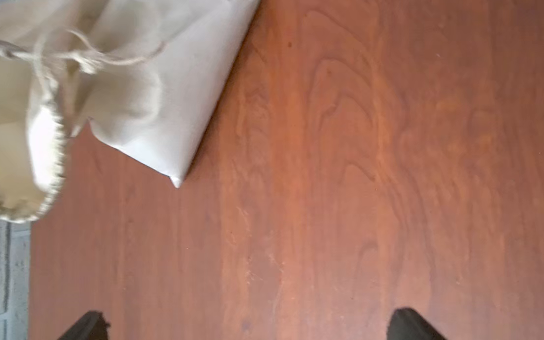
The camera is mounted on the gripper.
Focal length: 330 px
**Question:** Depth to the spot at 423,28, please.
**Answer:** The spot at 423,28 sits about 20.7 cm away.

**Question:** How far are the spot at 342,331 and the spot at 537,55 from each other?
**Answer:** My estimate is 19.4 cm.

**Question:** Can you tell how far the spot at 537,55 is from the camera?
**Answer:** Depth: 17.6 cm.

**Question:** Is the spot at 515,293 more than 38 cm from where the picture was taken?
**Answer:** No.

